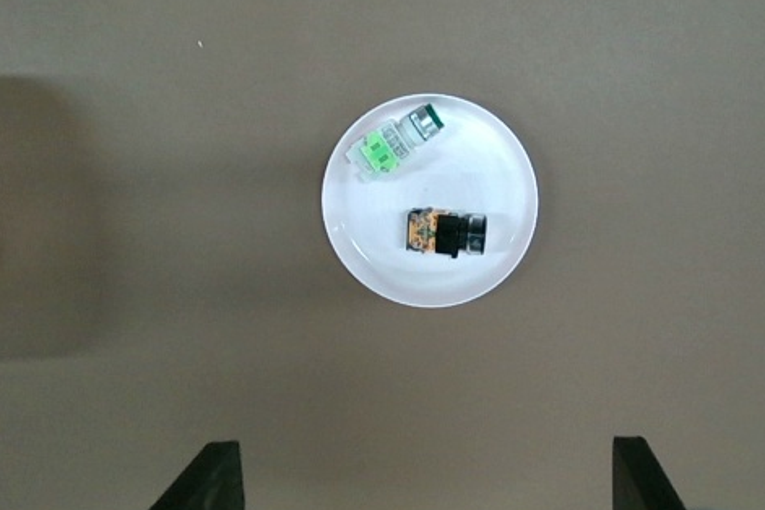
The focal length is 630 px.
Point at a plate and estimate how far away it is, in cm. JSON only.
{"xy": [473, 169], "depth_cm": 54.7}
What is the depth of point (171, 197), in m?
0.557
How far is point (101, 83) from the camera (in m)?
0.540
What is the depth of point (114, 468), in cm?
60.4
